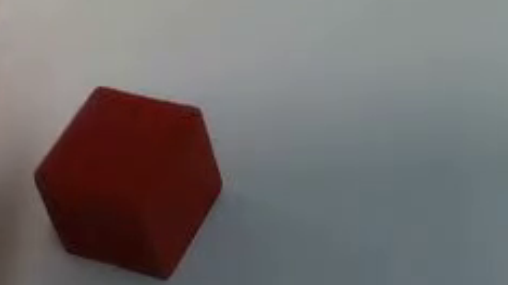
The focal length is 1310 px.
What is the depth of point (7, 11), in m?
0.65
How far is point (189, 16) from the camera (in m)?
0.63
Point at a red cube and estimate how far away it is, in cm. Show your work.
Position in the image: (130, 184)
Edges: (45, 156), (212, 202)
Span in the image = √((212 - 45)² + (202 - 156)²) = 173 px
Real span ≈ 7.0 cm
Depth = focal length × real span / span in the image = 1310 × 7.0 / 173 = 53.0 cm
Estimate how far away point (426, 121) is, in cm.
55.6
